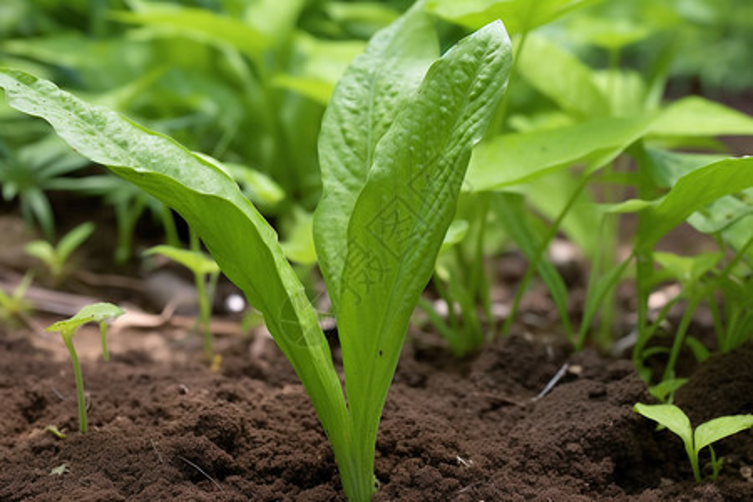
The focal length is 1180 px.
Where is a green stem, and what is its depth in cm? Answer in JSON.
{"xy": [539, 256], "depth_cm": 59.9}
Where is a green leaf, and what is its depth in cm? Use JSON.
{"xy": [412, 213], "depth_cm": 43.2}
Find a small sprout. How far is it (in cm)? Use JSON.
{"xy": [67, 338], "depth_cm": 47.2}
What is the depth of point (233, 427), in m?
0.489
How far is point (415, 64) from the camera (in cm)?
52.0
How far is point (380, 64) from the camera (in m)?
0.514
